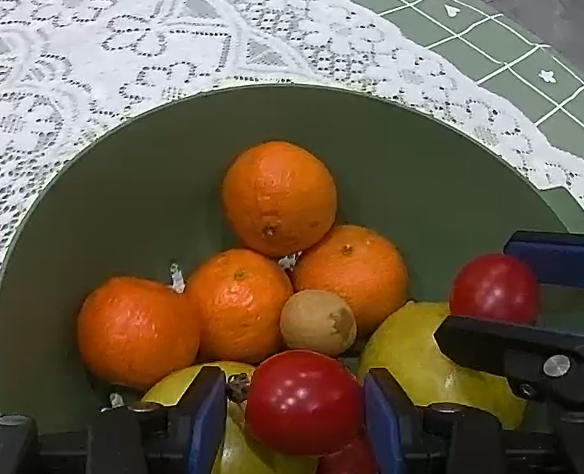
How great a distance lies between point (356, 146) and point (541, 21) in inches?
53.94

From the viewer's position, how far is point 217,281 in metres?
0.223

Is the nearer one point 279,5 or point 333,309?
point 333,309

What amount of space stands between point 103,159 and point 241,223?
5.8 cm

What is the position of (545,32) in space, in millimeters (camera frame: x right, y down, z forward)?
(626, -507, 1327)

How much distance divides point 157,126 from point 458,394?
141 millimetres

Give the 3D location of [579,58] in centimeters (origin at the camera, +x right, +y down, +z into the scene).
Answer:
(68.9, -43.2, 127.8)

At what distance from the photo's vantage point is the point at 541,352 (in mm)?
145

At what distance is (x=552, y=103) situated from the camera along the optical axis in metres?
0.396

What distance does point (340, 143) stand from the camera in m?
0.244

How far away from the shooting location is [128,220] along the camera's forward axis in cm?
21.8

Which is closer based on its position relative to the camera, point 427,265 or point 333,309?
point 333,309

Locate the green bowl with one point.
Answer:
(427, 155)

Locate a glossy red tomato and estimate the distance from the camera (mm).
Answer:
[305,402], 143 mm

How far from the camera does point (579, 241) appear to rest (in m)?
0.172

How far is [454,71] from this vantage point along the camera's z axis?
1.309ft

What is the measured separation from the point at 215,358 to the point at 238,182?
0.067 metres

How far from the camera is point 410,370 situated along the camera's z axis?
0.631 feet

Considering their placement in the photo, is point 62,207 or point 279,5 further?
point 279,5
